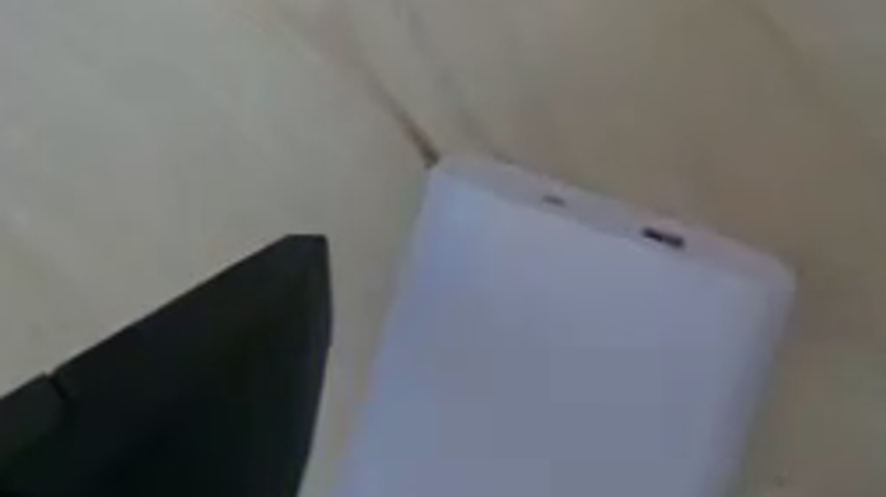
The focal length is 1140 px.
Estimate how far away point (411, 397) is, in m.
0.120
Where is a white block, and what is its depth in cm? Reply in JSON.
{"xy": [583, 327], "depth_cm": 11.7}
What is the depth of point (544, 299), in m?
0.117
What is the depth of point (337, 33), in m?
0.145
